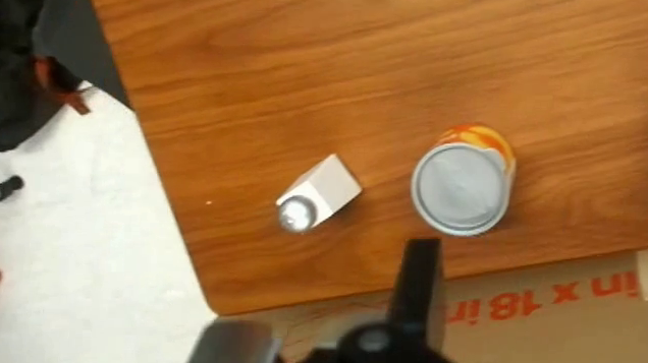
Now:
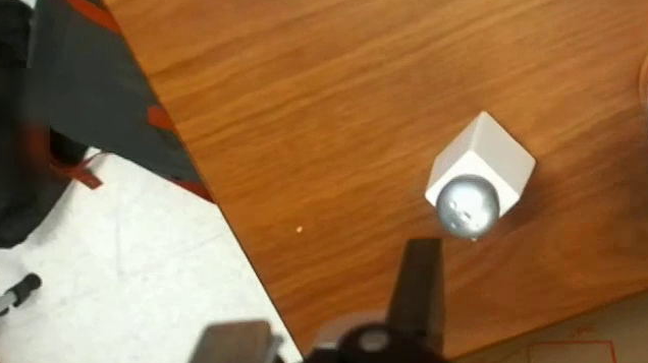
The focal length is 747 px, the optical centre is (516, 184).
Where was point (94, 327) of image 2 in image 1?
[62, 231]
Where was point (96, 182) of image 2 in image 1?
[85, 110]
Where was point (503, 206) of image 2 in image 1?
[320, 218]
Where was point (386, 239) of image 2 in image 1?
[261, 220]
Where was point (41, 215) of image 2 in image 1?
[34, 128]
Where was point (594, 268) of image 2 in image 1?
[391, 264]
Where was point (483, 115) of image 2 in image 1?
[332, 156]
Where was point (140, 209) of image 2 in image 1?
[119, 140]
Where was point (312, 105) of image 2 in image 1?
[228, 128]
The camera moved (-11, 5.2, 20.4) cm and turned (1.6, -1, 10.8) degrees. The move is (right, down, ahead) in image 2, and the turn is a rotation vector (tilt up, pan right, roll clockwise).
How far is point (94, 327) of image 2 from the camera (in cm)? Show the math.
Same point in image 1: (62, 231)
Lens distortion: small
Corrected for the turn = (62, 231) rotated by (-1.6, 1, -10.8) degrees = (97, 334)
Shift in y = 334 - 327 = 7 px, too small to triangulate
Depth ≈ 127.7 cm
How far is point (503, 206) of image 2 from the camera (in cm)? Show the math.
Same point in image 1: (320, 218)
Lens distortion: small
Corrected for the turn = (320, 218) rotated by (-1.6, 1, -10.8) degrees = (345, 273)
Shift in x = 345 - 503 = -158 px
Pixels from centre = 345 - 516 = -171 px
Depth = (focal length * move right - pixels from centre * move ahead) / shift = (747 * (-11) - (-171) * 20.4) / (-158) = (-8217 - (-3488.4)) / (-158) = -4728.6 / (-158) = 29.9 cm
